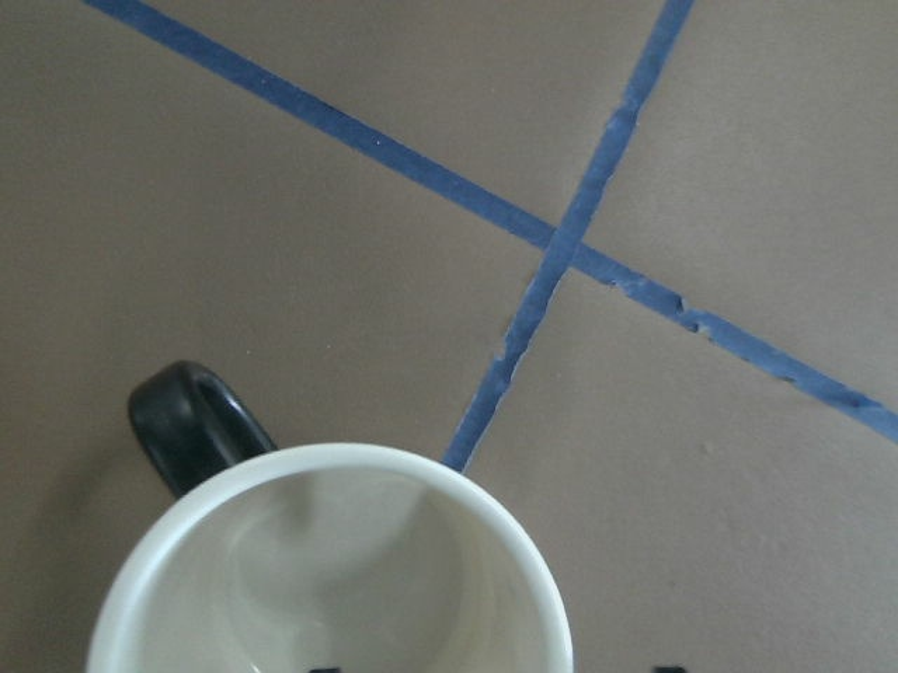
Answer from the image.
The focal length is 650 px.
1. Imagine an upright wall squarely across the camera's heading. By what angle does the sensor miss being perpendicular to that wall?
9 degrees.
